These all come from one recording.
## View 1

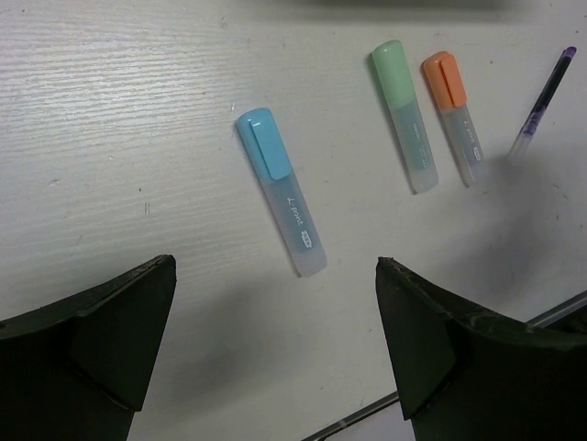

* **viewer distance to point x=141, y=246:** 214 mm.
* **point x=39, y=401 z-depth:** 70 mm.
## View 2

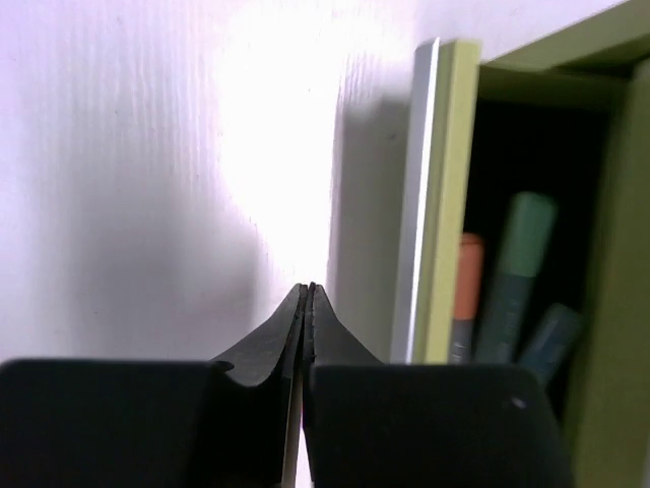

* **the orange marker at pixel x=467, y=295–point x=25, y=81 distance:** 235 mm.
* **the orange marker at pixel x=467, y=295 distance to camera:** 205 mm.
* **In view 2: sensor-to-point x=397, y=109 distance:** 221 mm.
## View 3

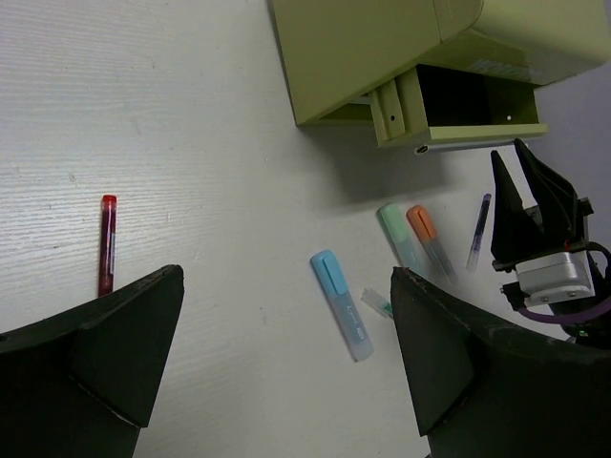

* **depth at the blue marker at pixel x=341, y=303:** 372 mm.
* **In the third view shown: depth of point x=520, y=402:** 61 mm.
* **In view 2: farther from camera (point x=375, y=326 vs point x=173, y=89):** Point x=375, y=326.
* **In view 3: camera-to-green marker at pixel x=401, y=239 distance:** 437 mm.
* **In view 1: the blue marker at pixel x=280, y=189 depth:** 235 mm.
